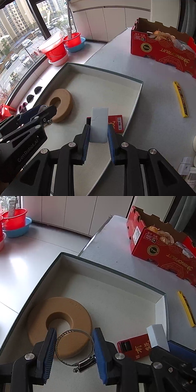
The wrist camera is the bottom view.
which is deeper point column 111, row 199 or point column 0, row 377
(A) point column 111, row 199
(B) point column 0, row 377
(A)
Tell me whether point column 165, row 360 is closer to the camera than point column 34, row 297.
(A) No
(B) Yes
(B)
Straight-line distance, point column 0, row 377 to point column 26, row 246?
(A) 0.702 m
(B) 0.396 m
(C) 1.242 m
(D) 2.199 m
(C)
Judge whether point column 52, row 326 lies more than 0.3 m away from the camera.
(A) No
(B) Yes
(A)
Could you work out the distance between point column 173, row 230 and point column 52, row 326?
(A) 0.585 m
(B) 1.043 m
(A)
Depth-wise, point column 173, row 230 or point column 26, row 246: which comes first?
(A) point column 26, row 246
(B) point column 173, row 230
(B)
